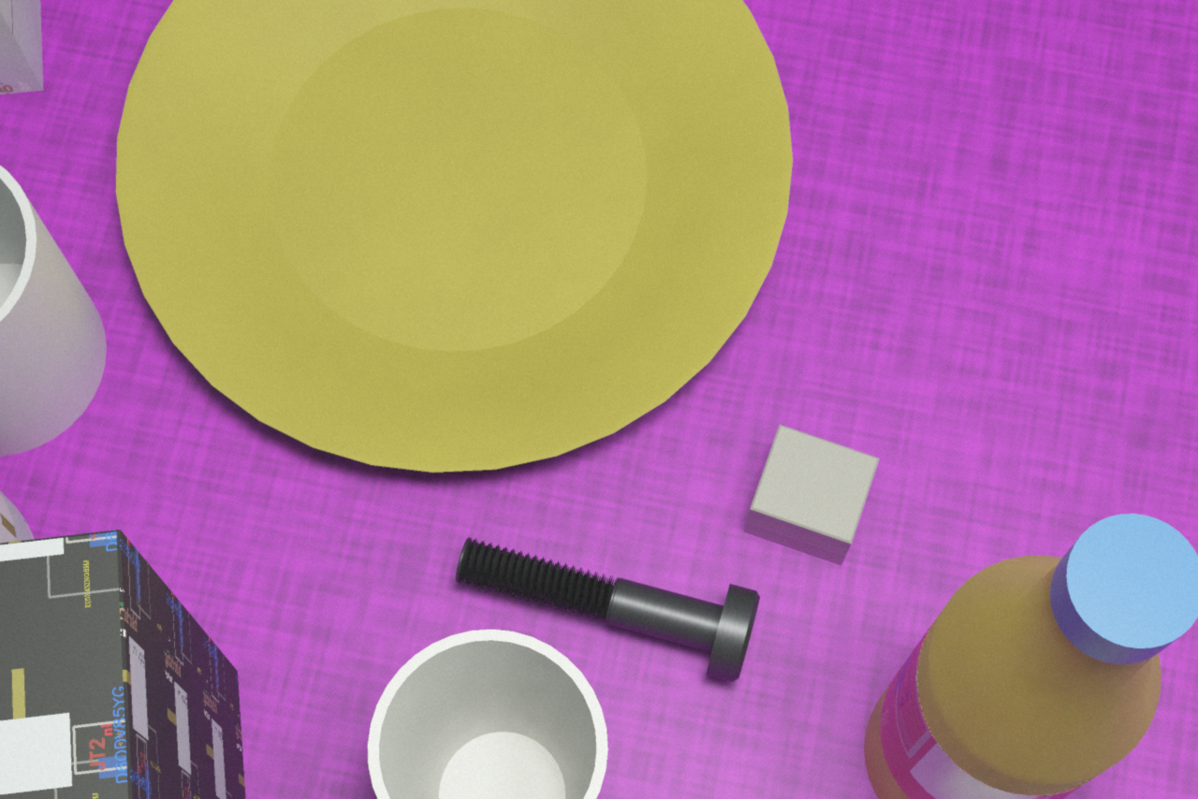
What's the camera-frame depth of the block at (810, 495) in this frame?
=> approximately 65.7 centimeters
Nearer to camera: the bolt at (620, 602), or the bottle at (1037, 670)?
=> the bottle
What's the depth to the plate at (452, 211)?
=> approximately 71.7 centimeters
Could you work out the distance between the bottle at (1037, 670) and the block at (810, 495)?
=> approximately 18.0 centimeters
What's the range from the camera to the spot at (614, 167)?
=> approximately 72.3 centimeters
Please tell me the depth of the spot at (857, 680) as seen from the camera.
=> approximately 66.7 centimeters
